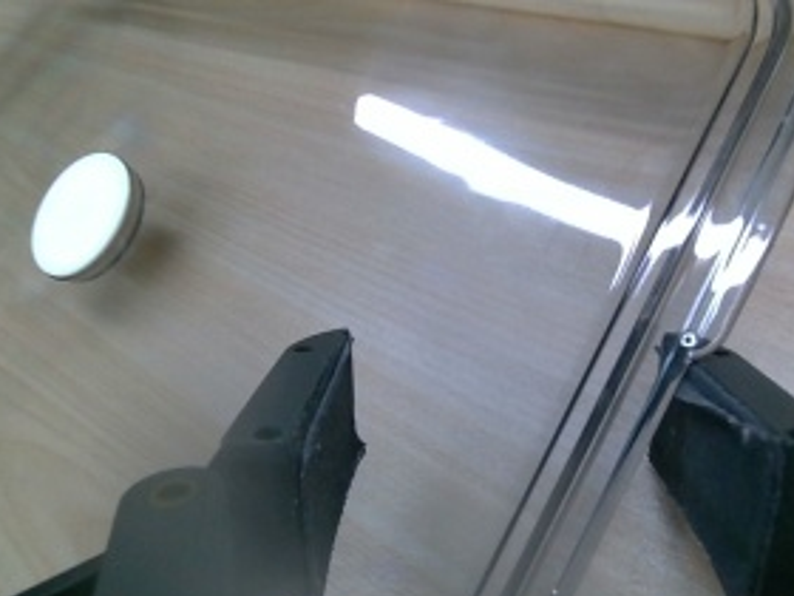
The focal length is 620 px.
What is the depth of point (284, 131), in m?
0.18
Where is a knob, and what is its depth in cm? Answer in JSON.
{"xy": [89, 217], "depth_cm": 16.5}
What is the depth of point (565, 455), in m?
0.12
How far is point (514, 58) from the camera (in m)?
0.16
